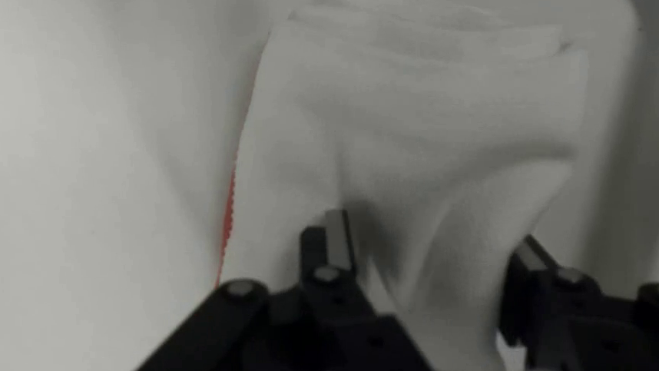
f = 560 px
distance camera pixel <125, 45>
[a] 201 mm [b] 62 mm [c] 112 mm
a
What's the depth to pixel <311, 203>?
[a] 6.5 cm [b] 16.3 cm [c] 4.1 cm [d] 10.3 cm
b
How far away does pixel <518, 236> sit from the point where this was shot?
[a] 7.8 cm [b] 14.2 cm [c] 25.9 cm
b
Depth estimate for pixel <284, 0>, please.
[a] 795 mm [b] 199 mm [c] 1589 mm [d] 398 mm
b
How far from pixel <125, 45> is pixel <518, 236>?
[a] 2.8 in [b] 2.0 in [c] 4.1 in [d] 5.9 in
d
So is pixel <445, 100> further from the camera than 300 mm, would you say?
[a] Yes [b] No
b
